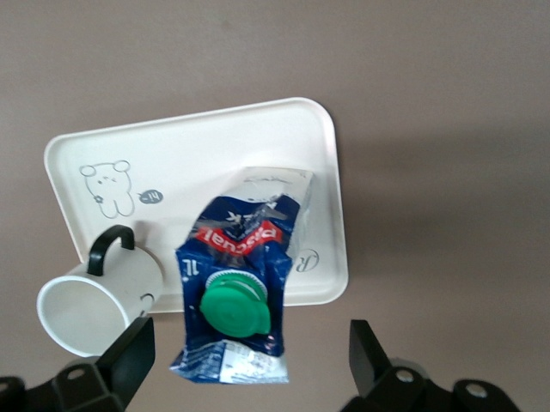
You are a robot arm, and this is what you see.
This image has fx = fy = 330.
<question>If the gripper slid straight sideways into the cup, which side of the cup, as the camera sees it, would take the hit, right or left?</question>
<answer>Right.</answer>
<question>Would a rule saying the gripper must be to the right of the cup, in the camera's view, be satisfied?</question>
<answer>Yes.</answer>
